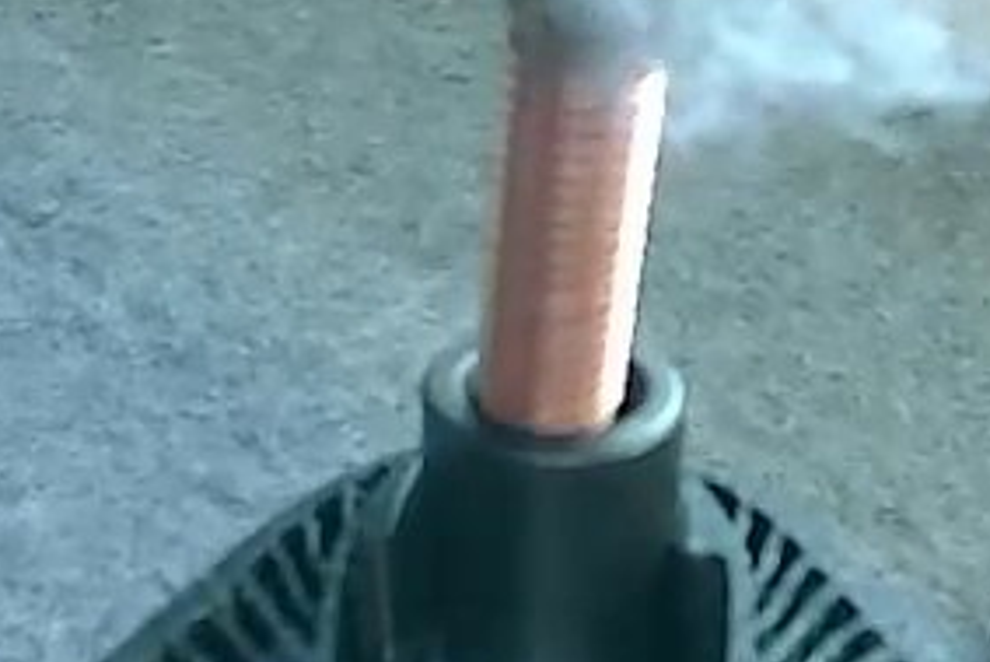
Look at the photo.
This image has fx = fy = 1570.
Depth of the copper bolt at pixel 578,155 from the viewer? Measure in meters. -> Somewhere near 0.099 m.
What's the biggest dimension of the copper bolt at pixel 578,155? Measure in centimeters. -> Roughly 2.5 cm.
